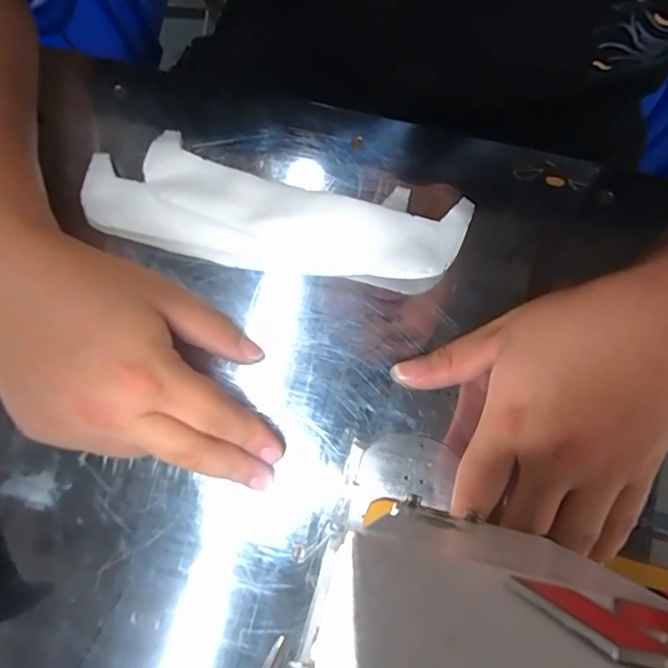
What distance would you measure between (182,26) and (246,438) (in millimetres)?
1002

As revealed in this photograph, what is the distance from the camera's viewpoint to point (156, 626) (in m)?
0.263

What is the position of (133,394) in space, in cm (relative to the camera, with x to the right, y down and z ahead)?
(-9.3, 2.8, 22.5)

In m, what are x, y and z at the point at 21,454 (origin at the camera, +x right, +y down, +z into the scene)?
(-0.183, 0.071, 0.288)

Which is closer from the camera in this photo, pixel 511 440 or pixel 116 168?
pixel 511 440

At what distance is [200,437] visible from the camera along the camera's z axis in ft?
0.814

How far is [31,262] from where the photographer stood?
22.7 cm

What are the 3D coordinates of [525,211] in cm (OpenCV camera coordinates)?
(18.6, -11.9, 45.7)

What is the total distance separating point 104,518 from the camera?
28.0 cm

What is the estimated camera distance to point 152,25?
603 millimetres

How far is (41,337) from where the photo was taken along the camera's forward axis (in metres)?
0.224

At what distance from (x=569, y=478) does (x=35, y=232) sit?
11.06 inches

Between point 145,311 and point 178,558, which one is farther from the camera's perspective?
point 178,558

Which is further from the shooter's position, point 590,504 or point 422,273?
point 422,273

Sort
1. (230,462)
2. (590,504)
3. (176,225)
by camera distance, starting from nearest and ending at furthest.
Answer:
(590,504) < (230,462) < (176,225)

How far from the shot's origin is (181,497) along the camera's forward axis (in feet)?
0.920

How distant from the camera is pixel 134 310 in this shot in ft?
0.767

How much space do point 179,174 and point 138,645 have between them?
0.264 m

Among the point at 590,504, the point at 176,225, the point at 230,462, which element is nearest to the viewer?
the point at 590,504

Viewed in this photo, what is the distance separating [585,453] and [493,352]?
0.065 meters

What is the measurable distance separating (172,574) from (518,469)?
199 millimetres

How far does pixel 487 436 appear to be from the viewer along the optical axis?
0.236 metres

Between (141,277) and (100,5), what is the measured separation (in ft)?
1.364
